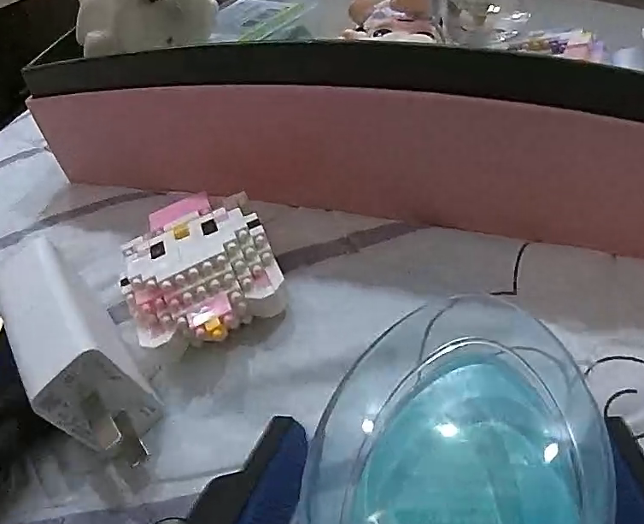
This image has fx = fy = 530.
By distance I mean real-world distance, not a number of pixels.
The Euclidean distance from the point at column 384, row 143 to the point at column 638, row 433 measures 0.096 metres.
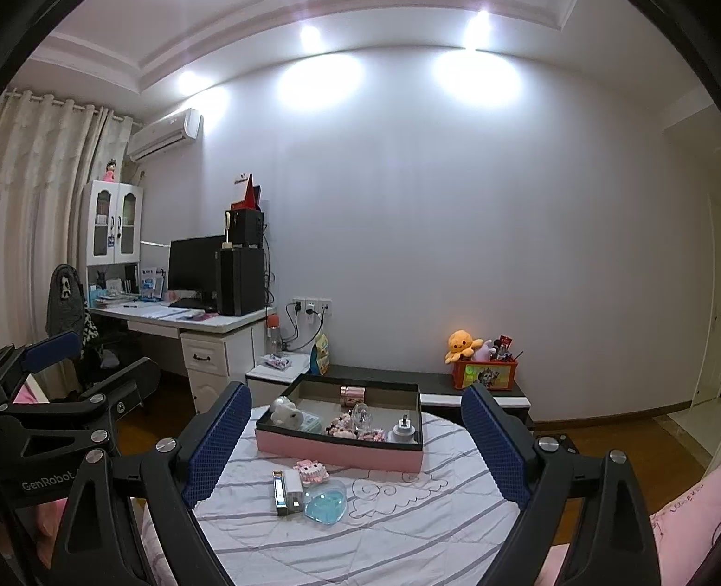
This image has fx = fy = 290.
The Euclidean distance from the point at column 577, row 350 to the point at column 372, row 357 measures 1.270 metres.
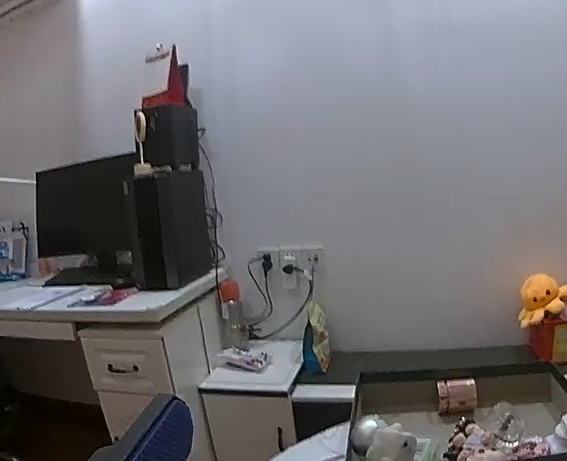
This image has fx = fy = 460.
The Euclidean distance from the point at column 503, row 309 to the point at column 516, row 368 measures 0.988 metres.
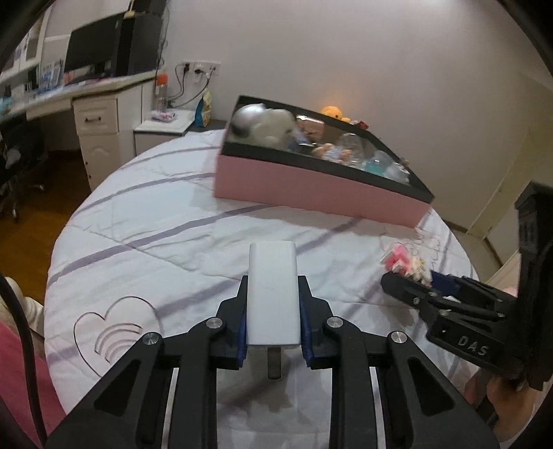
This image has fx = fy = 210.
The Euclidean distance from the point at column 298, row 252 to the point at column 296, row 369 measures 0.091 metres.
